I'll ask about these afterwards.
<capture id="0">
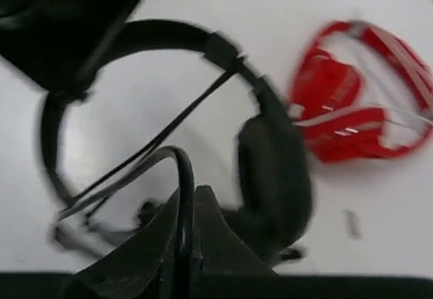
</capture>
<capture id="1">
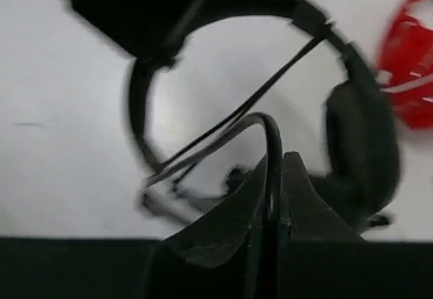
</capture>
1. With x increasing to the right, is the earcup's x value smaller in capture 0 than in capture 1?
yes
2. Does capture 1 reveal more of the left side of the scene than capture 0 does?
yes
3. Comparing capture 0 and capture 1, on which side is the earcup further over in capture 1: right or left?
right
